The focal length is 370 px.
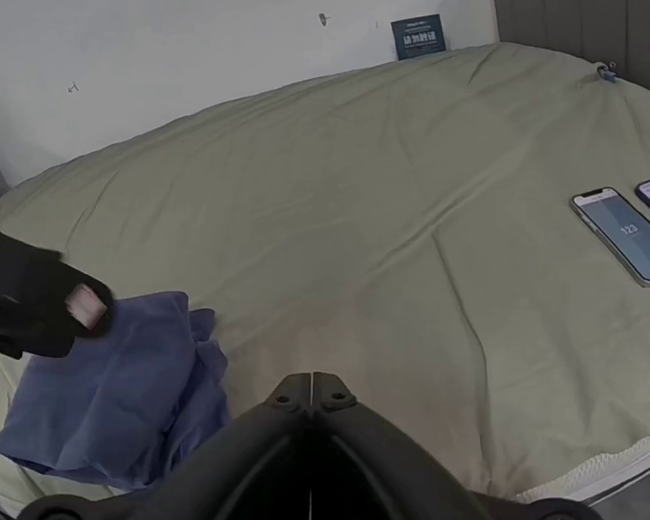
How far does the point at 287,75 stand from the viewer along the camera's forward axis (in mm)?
1147

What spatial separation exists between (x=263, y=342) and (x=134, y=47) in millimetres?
1241

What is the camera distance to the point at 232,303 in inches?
14.67

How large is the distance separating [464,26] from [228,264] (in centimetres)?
119.9

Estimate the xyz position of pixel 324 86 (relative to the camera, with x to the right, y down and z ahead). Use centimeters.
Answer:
(0.1, -47.4, 92.5)

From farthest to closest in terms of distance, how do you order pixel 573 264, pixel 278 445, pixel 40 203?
pixel 40 203 → pixel 573 264 → pixel 278 445

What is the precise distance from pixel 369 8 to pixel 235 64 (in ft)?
1.631

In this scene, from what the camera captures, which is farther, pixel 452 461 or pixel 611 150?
pixel 611 150

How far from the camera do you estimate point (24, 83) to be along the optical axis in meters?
1.033

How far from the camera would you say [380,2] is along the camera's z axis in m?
0.998

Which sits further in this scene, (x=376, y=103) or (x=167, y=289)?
(x=376, y=103)

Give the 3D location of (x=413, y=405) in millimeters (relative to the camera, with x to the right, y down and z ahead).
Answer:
(65, 107, 253)

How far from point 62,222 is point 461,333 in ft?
2.647

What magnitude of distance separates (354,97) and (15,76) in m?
1.411

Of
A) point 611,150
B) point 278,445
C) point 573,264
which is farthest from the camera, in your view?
point 611,150

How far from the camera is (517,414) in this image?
0.224 m

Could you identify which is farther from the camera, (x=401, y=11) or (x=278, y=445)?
(x=401, y=11)

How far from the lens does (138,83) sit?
1.113 m

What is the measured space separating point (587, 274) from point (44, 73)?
1708 millimetres

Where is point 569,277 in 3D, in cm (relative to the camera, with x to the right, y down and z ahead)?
(22.7, 2.1, 29.3)

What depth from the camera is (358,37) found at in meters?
1.076

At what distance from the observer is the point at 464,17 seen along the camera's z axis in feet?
3.372

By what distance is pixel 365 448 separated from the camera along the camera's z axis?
73mm
